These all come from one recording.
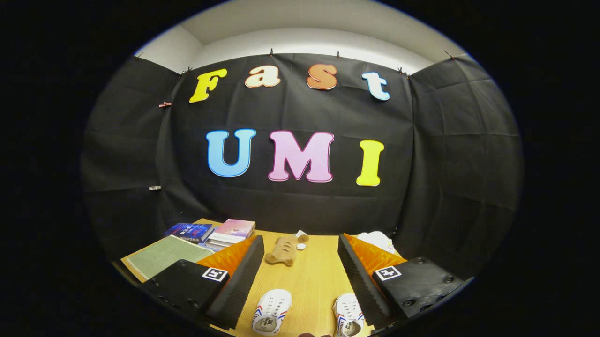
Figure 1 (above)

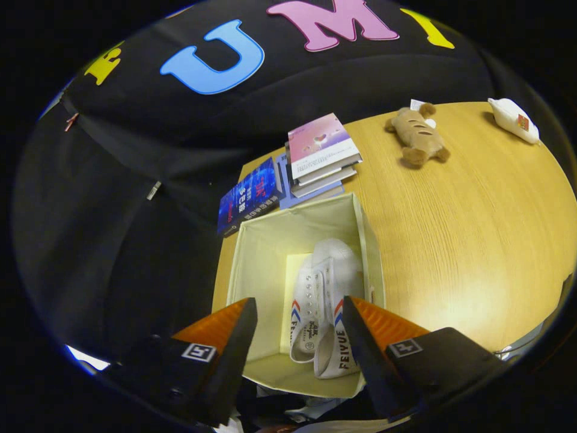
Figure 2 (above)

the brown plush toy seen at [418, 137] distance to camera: 345 mm
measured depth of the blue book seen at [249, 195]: 583 mm
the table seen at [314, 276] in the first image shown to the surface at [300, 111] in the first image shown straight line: 913 mm
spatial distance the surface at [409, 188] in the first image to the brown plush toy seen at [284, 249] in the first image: 878 mm
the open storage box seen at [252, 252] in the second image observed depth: 334 mm
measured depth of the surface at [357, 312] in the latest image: 114 mm
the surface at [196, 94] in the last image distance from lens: 524 mm
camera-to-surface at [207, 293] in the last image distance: 885 mm
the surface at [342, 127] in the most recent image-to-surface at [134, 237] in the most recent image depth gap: 228 mm
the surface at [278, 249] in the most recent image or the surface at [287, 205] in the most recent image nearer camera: The surface at [278, 249] in the most recent image
